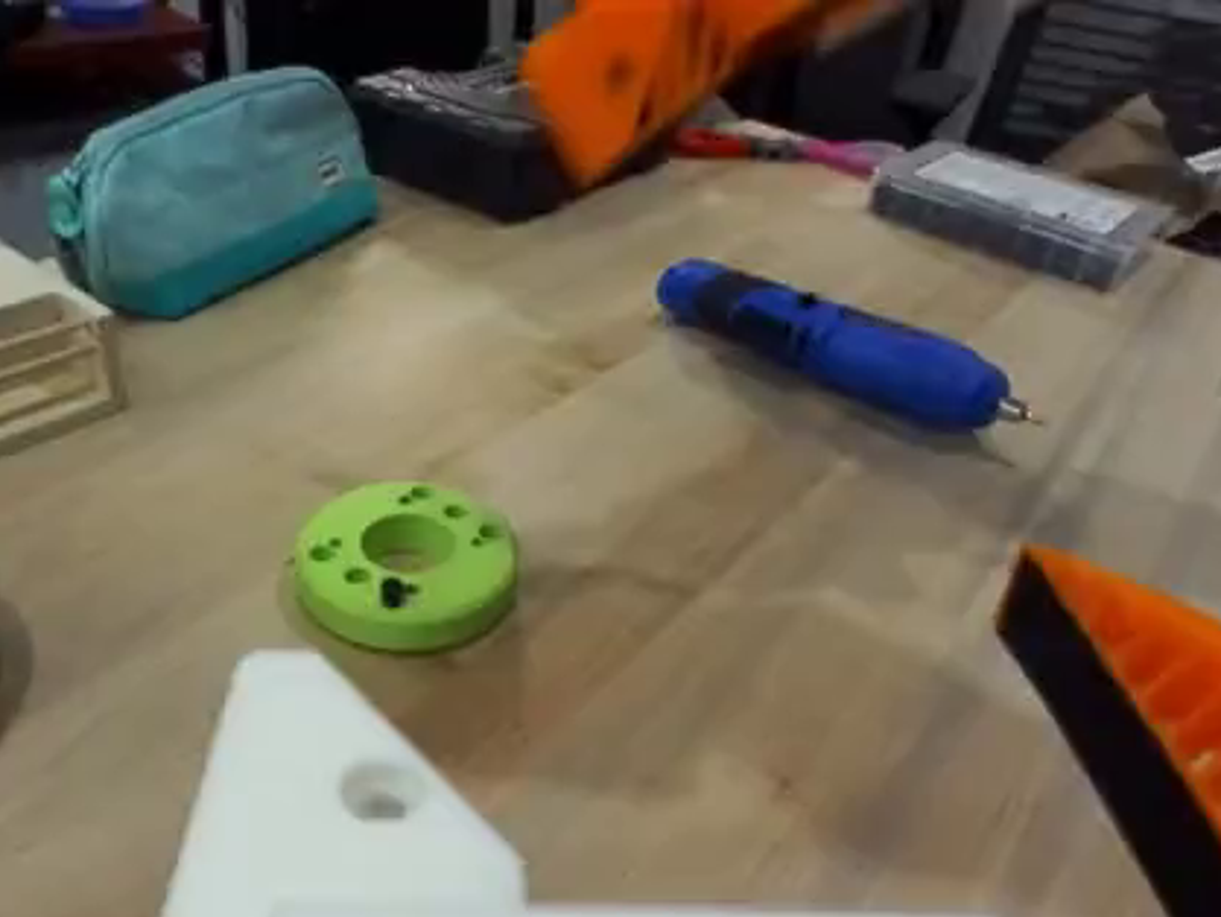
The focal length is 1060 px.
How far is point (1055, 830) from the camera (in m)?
0.365
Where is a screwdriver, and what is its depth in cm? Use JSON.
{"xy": [874, 360], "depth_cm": 56.1}
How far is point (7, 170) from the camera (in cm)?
143.9
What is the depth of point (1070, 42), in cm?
154.7
